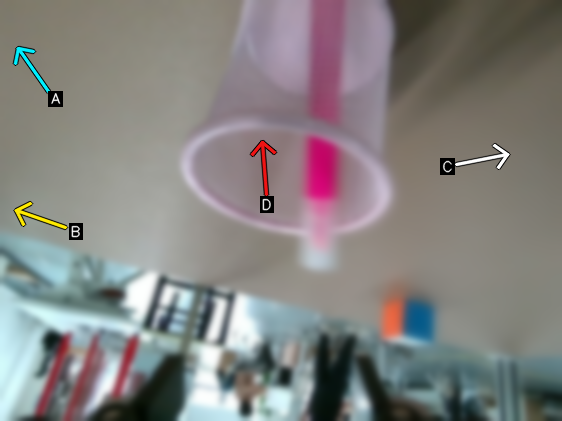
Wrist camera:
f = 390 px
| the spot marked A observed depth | 0.252 m |
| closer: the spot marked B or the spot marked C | The spot marked C |
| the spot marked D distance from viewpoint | 0.207 m |
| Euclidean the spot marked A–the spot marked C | 0.329 m |
